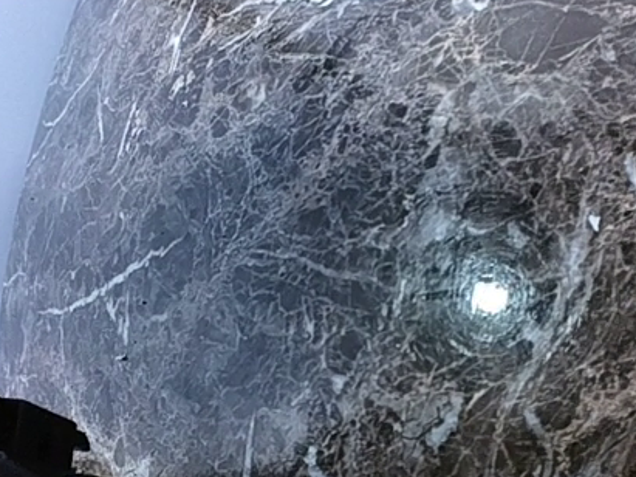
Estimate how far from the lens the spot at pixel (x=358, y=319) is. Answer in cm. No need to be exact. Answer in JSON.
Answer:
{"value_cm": 15}
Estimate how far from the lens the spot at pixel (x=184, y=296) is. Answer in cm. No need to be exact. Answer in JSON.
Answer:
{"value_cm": 22}
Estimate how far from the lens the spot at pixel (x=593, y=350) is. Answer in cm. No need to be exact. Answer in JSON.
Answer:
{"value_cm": 10}
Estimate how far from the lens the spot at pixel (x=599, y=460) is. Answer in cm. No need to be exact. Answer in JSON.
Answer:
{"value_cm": 9}
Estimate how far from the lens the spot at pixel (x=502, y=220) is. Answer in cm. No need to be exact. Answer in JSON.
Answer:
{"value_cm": 12}
